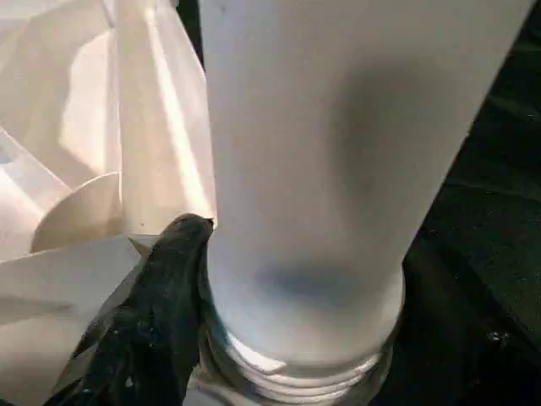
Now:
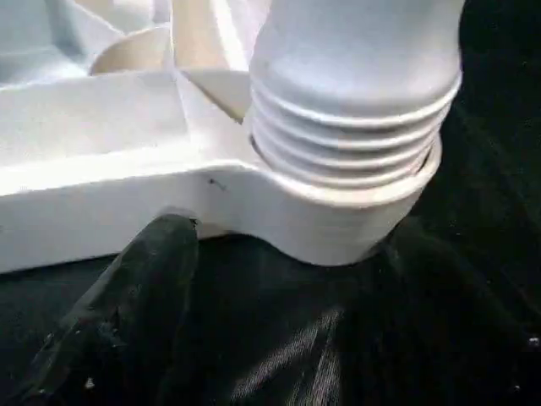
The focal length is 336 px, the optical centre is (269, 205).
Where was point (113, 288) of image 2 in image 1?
on the gripper
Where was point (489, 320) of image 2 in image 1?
on the gripper
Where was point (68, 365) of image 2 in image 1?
on the gripper
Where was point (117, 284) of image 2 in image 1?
on the gripper
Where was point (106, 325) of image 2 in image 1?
on the gripper
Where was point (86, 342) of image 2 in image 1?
on the gripper
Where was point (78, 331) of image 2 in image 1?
on the gripper
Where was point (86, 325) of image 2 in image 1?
on the gripper
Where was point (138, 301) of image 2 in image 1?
on the gripper
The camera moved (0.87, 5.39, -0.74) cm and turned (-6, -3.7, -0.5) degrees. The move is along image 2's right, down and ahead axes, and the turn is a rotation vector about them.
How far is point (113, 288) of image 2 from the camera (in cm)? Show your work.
In image 1: it moves with the camera, so can't triangulate
Depth by eye ≈ 6.6 cm
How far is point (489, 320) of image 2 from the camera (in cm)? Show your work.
In image 1: it moves with the camera, so can't triangulate
Depth by eye ≈ 6.4 cm
